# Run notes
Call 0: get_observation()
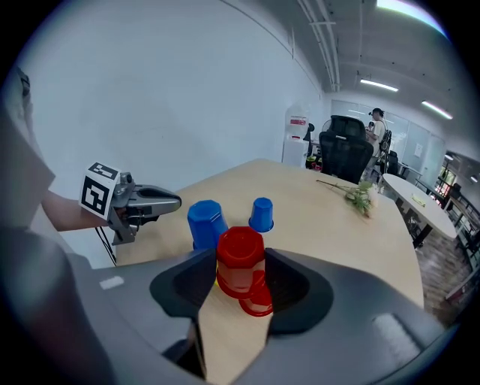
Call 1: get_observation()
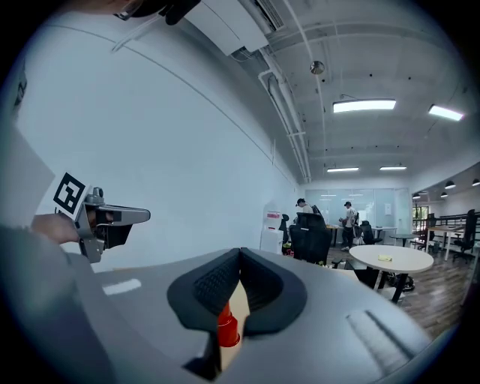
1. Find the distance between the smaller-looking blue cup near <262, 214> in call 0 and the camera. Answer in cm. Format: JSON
{"answer_cm": 27.6}
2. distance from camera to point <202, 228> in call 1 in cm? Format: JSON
{"answer_cm": 89.7}
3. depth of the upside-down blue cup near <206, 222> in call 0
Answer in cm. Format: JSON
{"answer_cm": 13.4}
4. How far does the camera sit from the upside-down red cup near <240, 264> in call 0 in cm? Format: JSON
{"answer_cm": 9.1}
